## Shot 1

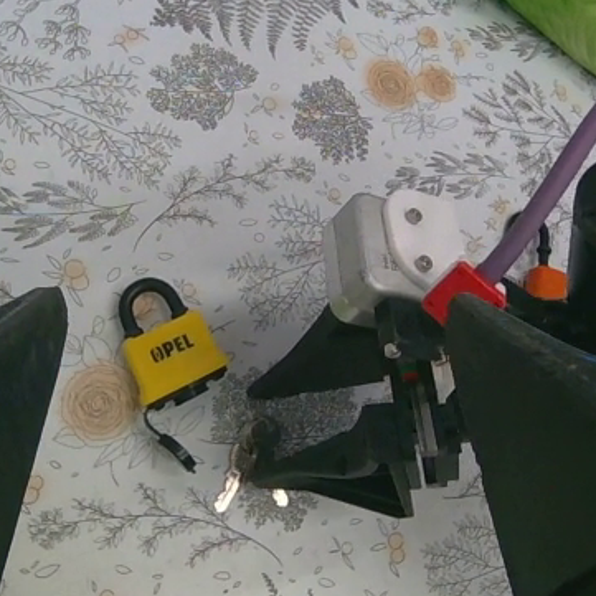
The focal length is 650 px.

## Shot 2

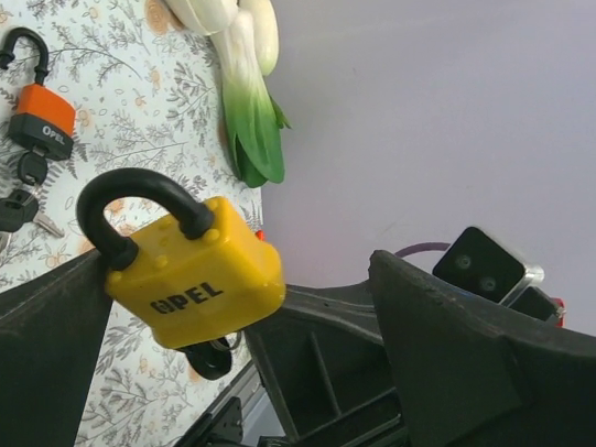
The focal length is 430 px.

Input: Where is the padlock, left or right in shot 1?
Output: Left
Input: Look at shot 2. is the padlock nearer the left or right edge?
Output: Left
